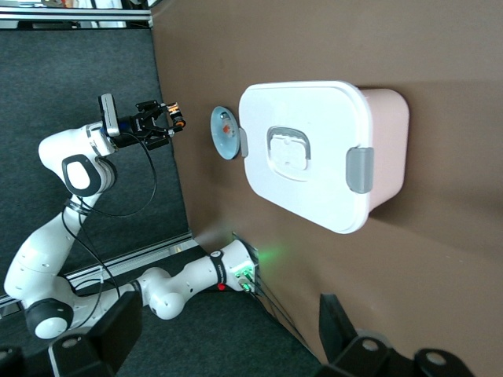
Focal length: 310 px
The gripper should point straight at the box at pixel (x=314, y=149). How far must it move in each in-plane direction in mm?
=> right 111, up 86
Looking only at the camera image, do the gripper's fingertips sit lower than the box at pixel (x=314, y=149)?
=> yes
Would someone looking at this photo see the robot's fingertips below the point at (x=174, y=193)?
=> yes
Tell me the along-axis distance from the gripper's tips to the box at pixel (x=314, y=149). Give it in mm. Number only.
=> 333
